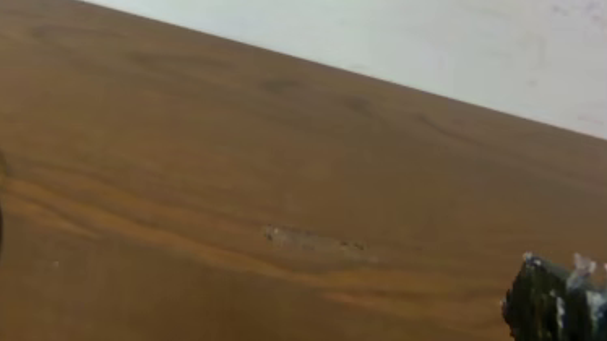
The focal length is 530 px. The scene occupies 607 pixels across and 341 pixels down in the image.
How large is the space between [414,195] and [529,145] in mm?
204

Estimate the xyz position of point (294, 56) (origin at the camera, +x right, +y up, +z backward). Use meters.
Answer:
(-0.011, 0.134, -0.612)

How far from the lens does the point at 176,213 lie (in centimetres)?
34.8

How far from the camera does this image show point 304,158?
1.461 ft

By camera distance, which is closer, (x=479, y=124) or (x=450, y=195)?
(x=450, y=195)

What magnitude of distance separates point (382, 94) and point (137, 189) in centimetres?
31.9

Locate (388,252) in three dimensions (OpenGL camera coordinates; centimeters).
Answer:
(5.7, -5.6, -38.0)

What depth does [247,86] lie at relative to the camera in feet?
1.69

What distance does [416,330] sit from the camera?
0.33 m

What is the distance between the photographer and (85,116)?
403mm

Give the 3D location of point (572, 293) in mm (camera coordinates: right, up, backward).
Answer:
(39, -18, -84)

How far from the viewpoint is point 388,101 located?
1.899 feet

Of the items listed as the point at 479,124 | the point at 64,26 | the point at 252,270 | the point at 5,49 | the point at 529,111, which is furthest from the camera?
the point at 529,111

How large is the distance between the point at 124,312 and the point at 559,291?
240 millimetres

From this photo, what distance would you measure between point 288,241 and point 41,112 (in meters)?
0.22

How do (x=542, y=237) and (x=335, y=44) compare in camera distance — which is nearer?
(x=542, y=237)

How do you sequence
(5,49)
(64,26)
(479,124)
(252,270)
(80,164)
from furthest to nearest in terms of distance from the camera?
1. (479,124)
2. (64,26)
3. (5,49)
4. (80,164)
5. (252,270)

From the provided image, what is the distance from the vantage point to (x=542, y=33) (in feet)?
1.99

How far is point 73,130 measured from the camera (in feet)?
1.26

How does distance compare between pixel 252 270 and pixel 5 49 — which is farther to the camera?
pixel 5 49

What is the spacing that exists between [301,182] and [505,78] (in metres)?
0.34

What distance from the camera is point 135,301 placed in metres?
0.29

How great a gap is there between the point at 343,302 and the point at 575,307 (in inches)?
10.12
